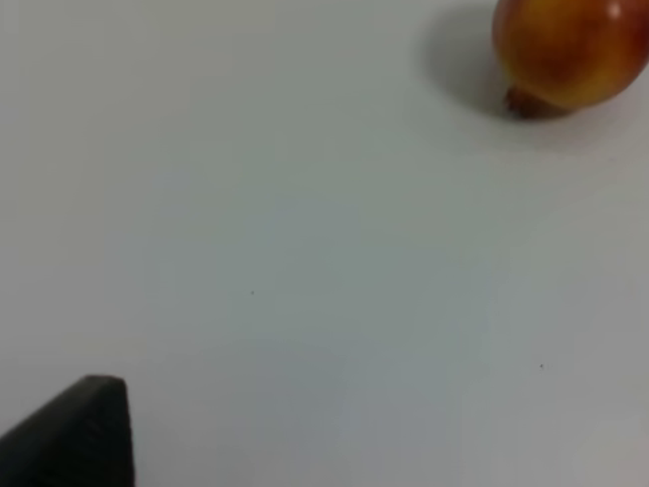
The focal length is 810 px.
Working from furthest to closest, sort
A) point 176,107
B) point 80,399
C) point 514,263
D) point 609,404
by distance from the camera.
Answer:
point 176,107, point 514,263, point 609,404, point 80,399

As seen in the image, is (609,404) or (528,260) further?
(528,260)

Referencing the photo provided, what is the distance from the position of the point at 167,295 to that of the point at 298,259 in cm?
6.0

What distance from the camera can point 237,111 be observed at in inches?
16.38

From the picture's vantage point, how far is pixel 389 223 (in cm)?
38.3

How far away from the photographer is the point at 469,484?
0.325 meters

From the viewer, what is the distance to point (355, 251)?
0.377 m

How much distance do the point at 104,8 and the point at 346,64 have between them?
0.449ft

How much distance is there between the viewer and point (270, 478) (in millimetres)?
328

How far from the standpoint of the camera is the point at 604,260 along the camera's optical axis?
37.2 centimetres

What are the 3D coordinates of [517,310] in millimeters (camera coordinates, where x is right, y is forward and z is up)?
(87, 361, -30)

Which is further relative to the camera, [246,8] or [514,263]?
[246,8]

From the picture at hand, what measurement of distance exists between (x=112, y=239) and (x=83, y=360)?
5.9 cm

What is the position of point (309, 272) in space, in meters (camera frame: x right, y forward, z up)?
(-0.007, 0.372, -0.013)

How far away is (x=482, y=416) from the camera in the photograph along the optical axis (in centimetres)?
33.8

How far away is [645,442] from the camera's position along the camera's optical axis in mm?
331

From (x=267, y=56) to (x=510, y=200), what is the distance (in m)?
0.151

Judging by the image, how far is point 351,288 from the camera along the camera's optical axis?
1.205 feet

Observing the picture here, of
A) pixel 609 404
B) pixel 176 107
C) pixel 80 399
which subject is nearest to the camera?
pixel 80 399

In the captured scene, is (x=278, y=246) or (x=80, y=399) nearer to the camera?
(x=80, y=399)

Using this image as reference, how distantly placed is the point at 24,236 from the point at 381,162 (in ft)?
0.559

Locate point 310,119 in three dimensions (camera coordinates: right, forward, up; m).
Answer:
(-0.007, 0.413, 0.063)

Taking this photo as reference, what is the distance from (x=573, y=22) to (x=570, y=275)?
11.4 centimetres
